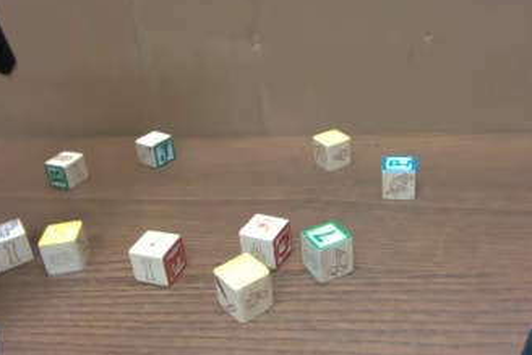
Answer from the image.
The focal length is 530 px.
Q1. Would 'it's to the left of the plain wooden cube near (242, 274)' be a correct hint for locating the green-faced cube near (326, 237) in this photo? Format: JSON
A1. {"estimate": "no"}

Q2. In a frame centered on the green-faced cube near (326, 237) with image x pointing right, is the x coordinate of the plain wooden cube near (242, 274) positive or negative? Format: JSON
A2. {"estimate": "negative"}

